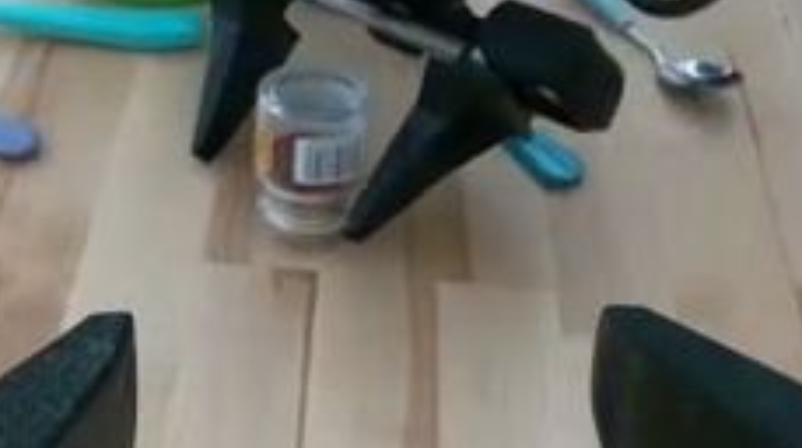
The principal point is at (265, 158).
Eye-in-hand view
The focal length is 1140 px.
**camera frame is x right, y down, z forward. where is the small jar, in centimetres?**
[1.7, -1.8, 40.1]

